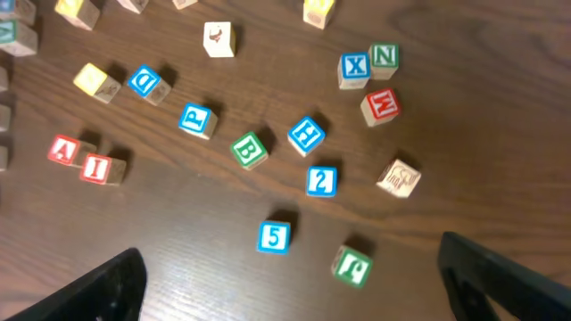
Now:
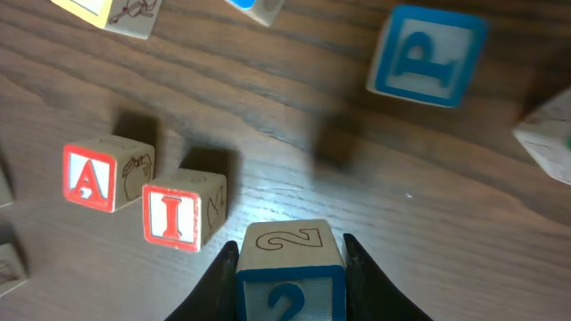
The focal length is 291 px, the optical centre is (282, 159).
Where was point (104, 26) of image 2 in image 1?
[92, 95]
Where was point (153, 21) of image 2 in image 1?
[112, 97]
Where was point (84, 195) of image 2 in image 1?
[58, 157]
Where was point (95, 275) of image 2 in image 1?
[38, 214]
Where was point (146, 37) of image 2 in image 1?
[107, 102]
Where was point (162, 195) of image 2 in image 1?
[95, 158]
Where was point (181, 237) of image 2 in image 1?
[97, 177]
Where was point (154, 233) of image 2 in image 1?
[85, 174]
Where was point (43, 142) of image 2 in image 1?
[38, 139]
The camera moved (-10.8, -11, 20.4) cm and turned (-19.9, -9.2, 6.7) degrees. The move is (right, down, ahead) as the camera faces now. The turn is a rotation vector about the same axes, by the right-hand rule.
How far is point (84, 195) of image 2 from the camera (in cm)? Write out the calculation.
In image 1: (58, 157)
Lens distortion: small
With the camera's turn undone = (58, 157) rotated by (19.9, 9.2, -6.7) degrees = (112, 80)
Shift in y = 80 - 195 = -115 px
Pixels from centre = 80 - 159 = -79 px
Depth = (focal length * move down - pixels from centre * move ahead) / shift = (291 * (-11) - (-79) * 20.4) / (-115) = (-3201 - (-1611.6)) / (-115) = -1589.4 / (-115) = 13.8 cm
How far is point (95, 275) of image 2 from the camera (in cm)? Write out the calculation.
In image 1: (38, 214)
Lens distortion: small
With the camera's turn undone = (38, 214) rotated by (19.9, 9.2, -6.7) degrees = (113, 134)
Shift in y = 134 - 275 = -141 px
Pixels from centre = 134 - 159 = -25 px
Depth = (focal length * move down - pixels from centre * move ahead) / shift = (291 * (-11) - (-25) * 20.4) / (-141) = (-3201 - (-510)) / (-141) = -2691 / (-141) = 19.1 cm
